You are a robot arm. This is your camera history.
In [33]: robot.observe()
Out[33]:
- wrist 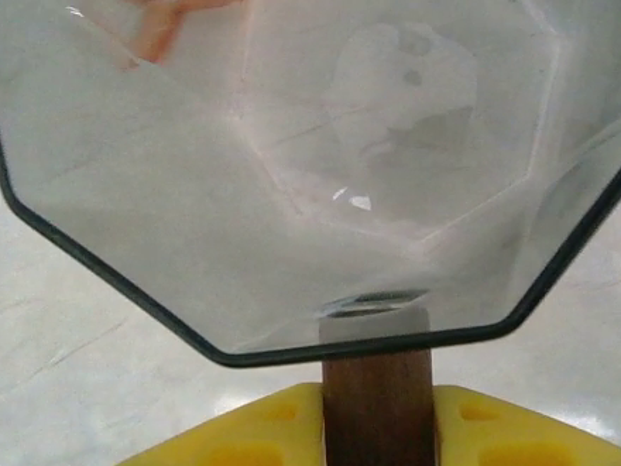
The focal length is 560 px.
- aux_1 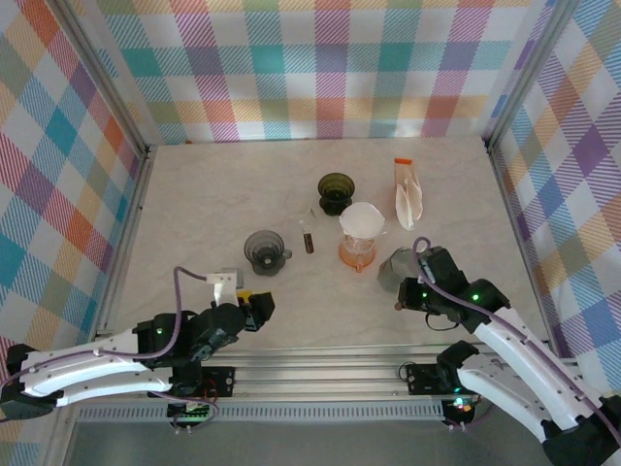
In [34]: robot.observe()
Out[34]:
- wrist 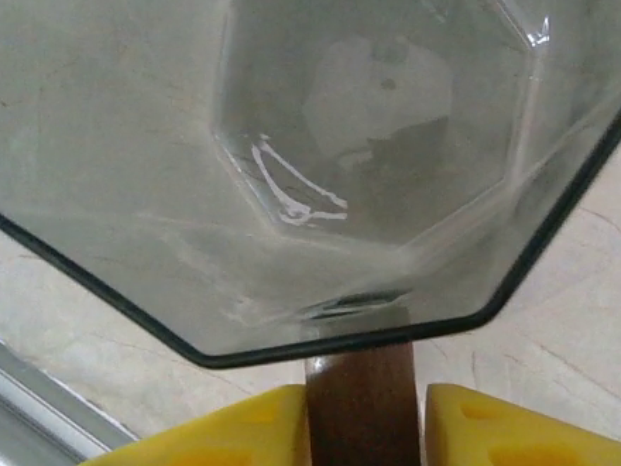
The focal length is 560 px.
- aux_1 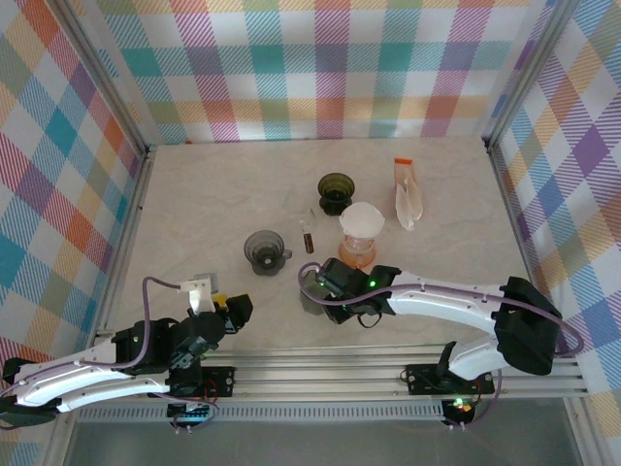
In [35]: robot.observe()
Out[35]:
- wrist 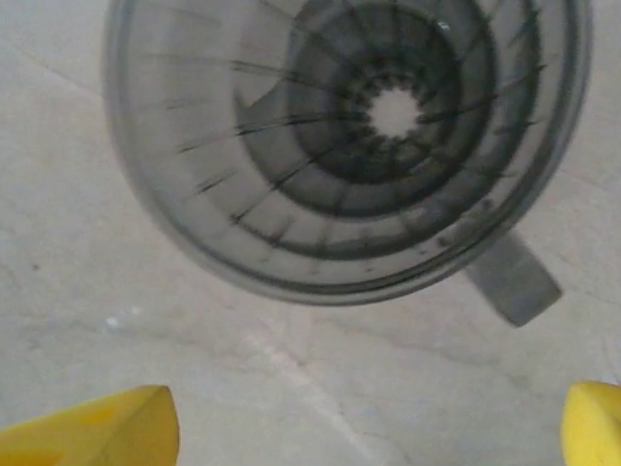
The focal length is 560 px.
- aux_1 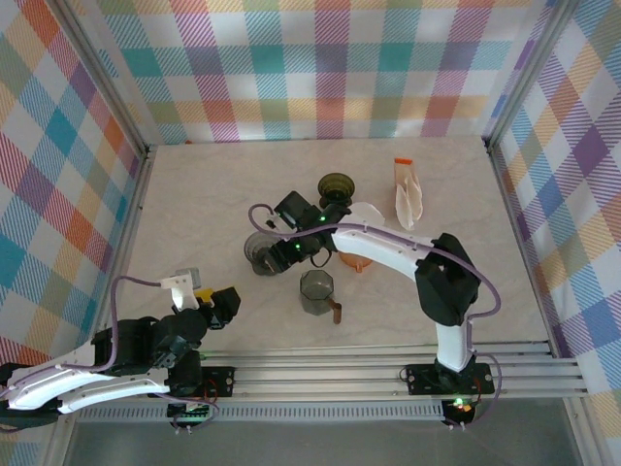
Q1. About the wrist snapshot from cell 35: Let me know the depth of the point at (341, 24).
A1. approximately 16.6 cm

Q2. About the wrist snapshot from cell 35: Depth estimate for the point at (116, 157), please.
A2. approximately 22.9 cm

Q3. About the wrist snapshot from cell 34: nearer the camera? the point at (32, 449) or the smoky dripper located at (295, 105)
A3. the smoky dripper located at (295, 105)

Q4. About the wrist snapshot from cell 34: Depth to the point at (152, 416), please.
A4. approximately 17.7 cm

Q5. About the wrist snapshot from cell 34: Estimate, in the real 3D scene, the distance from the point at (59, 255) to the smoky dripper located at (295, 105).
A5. approximately 8.7 cm

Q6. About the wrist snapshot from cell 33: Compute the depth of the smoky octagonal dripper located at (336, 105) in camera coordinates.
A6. approximately 20.5 cm

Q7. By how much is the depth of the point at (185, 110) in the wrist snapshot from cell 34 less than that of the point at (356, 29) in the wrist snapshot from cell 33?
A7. 3.8 cm

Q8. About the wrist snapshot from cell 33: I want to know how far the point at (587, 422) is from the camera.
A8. approximately 18.1 cm

